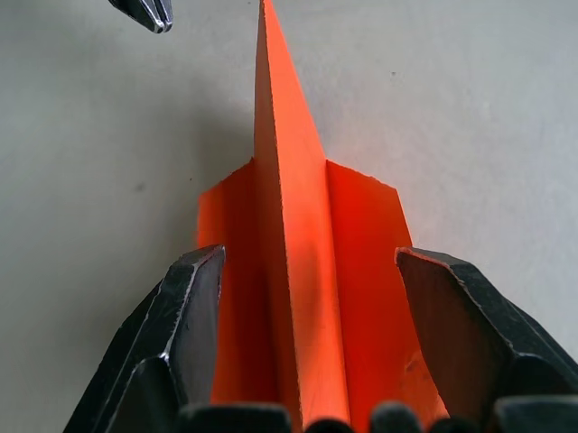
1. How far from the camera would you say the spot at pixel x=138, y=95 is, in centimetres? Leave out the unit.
17.5
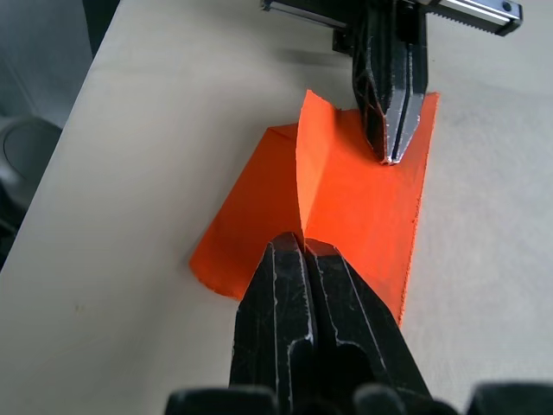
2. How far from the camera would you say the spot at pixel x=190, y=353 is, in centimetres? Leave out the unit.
10.0
